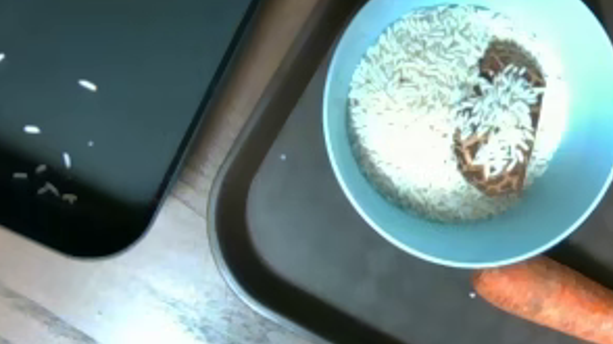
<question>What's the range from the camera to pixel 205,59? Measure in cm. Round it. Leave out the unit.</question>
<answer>30</answer>
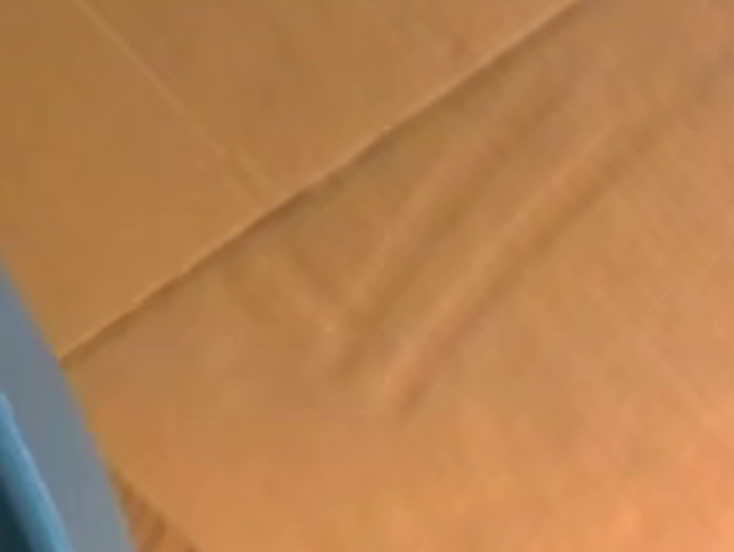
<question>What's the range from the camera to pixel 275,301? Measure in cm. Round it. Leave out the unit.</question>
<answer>43</answer>
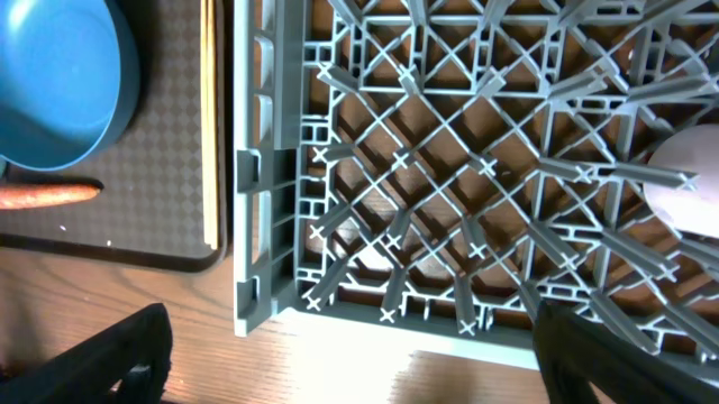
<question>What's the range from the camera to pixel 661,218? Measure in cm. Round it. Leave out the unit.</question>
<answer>27</answer>
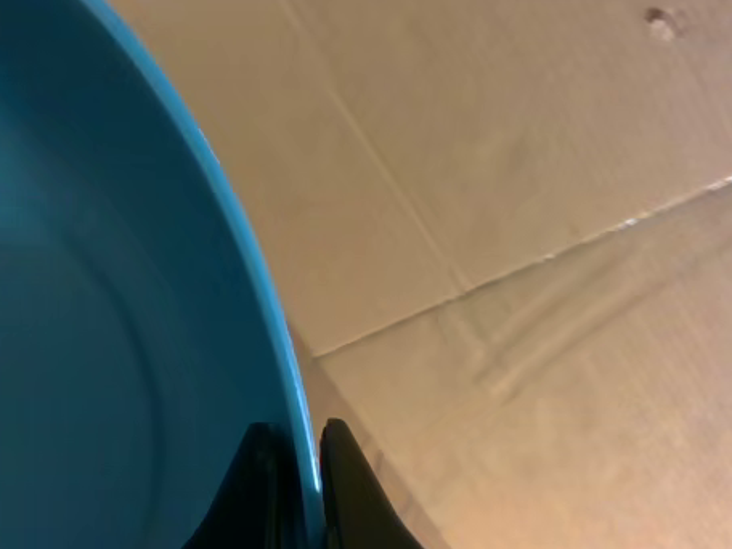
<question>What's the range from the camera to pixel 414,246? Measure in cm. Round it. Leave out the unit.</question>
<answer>44</answer>
